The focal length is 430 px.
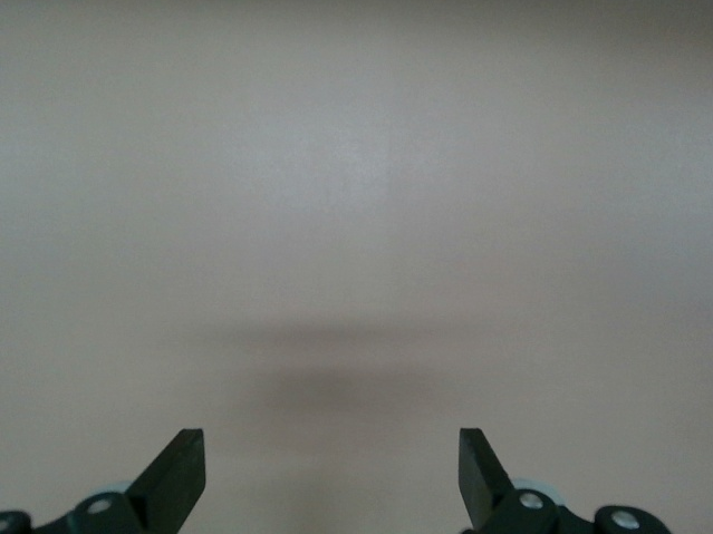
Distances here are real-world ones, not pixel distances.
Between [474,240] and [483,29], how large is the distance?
278mm

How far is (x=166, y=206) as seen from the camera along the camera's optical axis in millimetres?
584

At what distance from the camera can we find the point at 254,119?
22.57 inches

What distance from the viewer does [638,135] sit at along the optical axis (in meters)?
0.586

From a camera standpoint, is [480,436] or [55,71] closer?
[480,436]

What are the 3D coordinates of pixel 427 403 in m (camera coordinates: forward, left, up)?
(0.622, -0.103, -0.197)

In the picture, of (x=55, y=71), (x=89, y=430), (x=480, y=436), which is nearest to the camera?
(x=480, y=436)

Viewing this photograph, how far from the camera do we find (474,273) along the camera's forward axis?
1.978 feet

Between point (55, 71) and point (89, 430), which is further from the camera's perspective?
point (89, 430)

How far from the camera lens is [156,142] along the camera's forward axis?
0.574 meters

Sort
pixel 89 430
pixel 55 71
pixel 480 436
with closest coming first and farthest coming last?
pixel 480 436 → pixel 55 71 → pixel 89 430

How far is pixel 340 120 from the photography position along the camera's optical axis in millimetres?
576

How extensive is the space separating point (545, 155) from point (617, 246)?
167 millimetres

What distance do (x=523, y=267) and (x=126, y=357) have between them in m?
0.572

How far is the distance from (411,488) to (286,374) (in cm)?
25.5

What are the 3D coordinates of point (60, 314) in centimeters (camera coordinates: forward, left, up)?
(59.6, 40.9, -6.6)

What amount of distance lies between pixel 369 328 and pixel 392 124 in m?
0.280

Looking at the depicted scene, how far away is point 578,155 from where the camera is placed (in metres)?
0.588

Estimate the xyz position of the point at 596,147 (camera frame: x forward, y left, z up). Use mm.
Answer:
(587, -329, 164)

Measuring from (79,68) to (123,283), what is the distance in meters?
0.285

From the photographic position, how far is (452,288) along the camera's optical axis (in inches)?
23.80

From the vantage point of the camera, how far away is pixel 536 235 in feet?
1.965

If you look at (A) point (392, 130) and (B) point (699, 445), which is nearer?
(A) point (392, 130)
